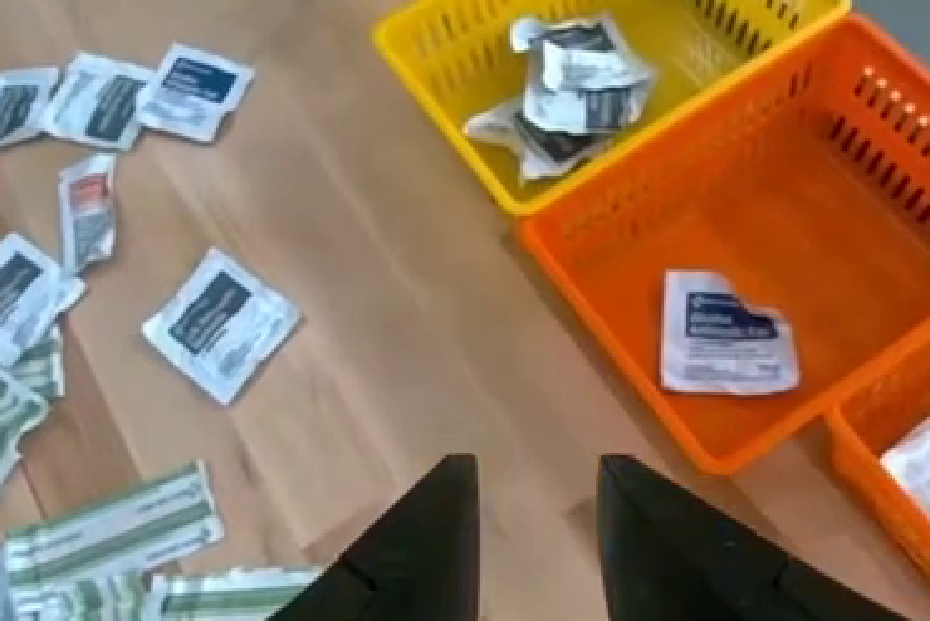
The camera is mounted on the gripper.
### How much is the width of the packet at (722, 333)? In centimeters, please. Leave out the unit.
4.8

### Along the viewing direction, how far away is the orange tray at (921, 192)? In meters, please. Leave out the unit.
0.311

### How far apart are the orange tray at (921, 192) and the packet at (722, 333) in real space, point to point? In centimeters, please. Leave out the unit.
9.3

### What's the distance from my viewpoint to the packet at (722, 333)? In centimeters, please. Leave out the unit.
31.5

